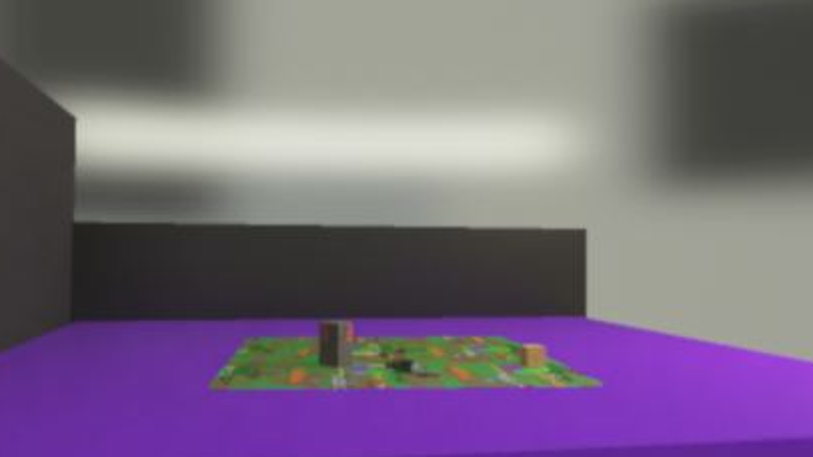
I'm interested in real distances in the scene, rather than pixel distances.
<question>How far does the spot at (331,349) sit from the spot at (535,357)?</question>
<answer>approx. 245 millimetres</answer>
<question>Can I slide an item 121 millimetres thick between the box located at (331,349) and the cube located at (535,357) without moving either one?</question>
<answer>yep</answer>
